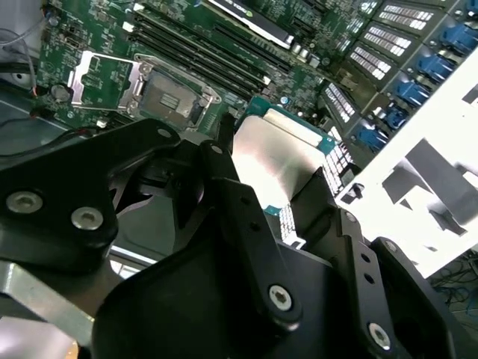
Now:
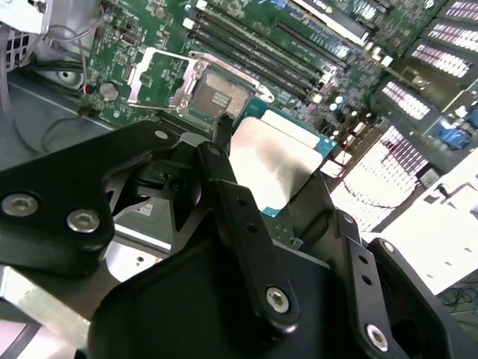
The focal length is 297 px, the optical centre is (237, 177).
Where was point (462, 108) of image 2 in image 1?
[379, 109]
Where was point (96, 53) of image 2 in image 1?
[46, 55]
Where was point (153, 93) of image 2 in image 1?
[104, 94]
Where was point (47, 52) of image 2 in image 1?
[1, 55]
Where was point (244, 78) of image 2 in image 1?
[190, 80]
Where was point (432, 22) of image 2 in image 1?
[369, 25]
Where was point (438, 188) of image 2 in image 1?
[352, 188]
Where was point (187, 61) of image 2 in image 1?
[131, 63]
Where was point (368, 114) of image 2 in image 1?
[314, 115]
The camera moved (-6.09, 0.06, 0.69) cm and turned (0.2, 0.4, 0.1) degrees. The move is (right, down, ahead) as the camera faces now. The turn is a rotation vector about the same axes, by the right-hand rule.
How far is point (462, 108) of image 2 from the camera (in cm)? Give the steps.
In image 1: (379, 109)
Lens distortion: small
With the camera's turn undone = (379, 109) rotated by (-0.2, -0.4, -0.1) degrees = (376, 110)
Parallax in x = 376 - 462 = -86 px
Pixels from centre = 376 - 237 = 139 px
Depth = (focal length × move right - pixels from centre × move ahead) / parallax = (297 × (-6.09) - 139 × 0.69) / (-86) = (-1808.73 - 95.91) / (-86) = -1904.64 / (-86) = 22.1 cm
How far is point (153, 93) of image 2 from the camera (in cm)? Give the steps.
In image 1: (104, 94)
Lens distortion: small
With the camera's turn undone = (104, 94) rotated by (-0.2, -0.4, -0.1) degrees = (101, 95)
Parallax in x = 101 - 153 = -52 px
Pixels from centre = 101 - 237 = -136 px
Depth = (focal length × move right - pixels from centre × move ahead) / parallax = (297 × (-6.09) - (-136) × 0.69) / (-52) = (-1808.73 - (-93.84)) / (-52) = -1714.89 / (-52) = 33.0 cm
